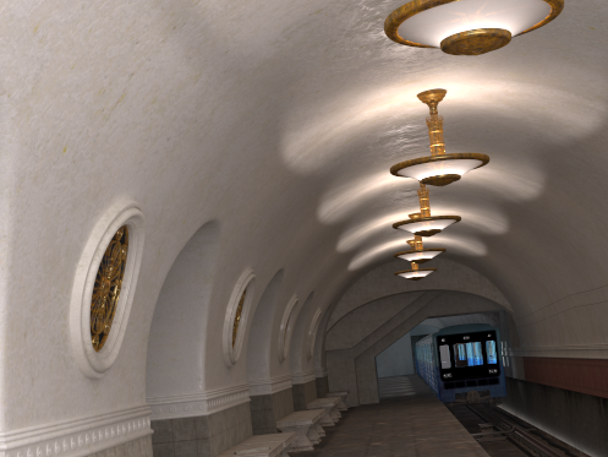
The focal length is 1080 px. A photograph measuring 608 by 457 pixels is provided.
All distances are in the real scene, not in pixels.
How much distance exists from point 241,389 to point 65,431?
7.60m

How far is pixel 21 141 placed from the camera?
5.31m

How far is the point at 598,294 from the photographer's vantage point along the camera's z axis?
1759 cm

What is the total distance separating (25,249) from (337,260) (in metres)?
16.4

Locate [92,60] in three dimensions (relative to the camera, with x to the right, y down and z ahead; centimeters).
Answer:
(-108, -85, 561)

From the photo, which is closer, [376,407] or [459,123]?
[459,123]

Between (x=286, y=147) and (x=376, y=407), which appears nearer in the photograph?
(x=286, y=147)

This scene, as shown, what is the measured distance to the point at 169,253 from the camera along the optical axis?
9.10 metres

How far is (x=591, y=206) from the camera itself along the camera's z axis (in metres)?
14.4

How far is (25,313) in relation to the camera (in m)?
5.99

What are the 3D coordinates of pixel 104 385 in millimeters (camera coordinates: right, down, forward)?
(-1412, 1110, 7647)

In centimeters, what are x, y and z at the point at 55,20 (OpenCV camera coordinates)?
(-112, -94, 498)

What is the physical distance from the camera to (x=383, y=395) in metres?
37.8

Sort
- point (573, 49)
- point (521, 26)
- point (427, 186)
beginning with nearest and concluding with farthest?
1. point (521, 26)
2. point (573, 49)
3. point (427, 186)

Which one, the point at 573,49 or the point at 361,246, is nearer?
the point at 573,49

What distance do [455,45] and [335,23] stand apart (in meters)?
2.09

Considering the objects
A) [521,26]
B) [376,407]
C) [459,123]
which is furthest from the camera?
[376,407]

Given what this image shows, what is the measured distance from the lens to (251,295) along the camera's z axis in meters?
13.7

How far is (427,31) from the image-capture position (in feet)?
19.9

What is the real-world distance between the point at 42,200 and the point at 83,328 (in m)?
1.27

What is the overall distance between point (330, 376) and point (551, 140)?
19.8 m

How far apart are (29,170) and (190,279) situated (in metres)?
5.89

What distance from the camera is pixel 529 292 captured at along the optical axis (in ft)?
81.9
